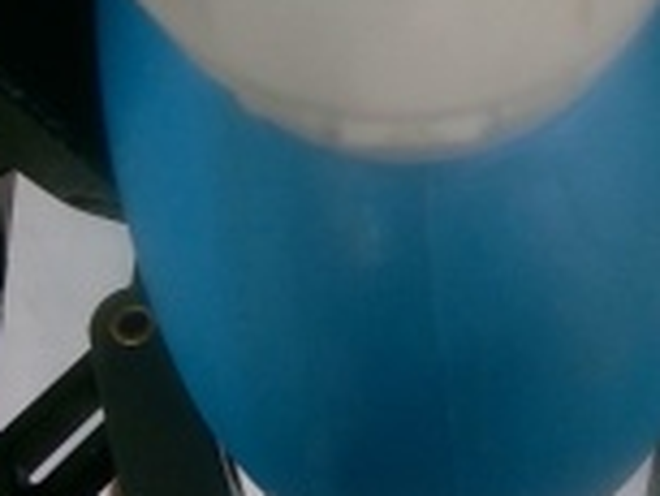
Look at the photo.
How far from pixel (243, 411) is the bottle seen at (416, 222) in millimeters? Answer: 22 mm.
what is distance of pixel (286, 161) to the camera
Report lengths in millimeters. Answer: 62 mm.
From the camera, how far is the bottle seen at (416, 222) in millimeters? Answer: 60 mm.
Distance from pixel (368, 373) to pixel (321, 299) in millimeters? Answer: 6 mm.
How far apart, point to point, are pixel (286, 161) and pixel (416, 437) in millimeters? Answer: 22 mm.
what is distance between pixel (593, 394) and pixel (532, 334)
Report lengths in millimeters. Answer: 8 mm.
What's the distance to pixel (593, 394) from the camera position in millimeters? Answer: 67 mm.
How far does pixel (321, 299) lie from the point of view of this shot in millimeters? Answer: 64 mm.
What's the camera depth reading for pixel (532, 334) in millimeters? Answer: 64 mm.
